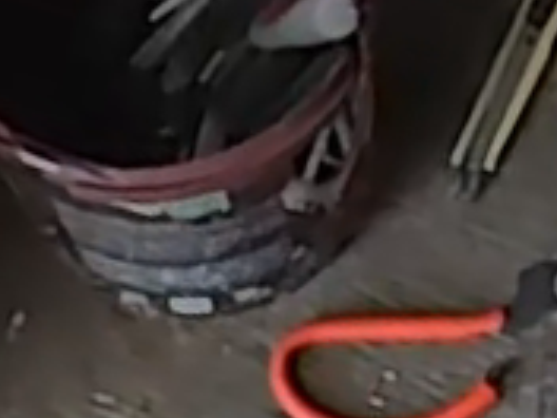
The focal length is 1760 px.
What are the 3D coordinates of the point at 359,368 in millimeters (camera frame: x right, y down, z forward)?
(29, 57, 621)

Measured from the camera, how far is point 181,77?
63.2cm

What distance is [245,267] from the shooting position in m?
0.598

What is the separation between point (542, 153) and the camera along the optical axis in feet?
2.125

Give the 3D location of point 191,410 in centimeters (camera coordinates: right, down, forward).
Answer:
(-3.1, 7.1, 62.5)

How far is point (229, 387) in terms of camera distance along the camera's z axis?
0.626m

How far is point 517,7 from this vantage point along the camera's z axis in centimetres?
67.9

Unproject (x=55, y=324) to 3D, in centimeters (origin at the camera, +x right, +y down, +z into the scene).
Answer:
(-8.1, 4.2, 63.9)

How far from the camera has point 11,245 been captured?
0.652 metres

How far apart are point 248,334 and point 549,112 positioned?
0.457 feet

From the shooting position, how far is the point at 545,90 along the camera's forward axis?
65.8 cm

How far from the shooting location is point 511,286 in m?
0.629

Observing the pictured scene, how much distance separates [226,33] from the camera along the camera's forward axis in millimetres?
636

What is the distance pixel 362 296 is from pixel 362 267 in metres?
0.011
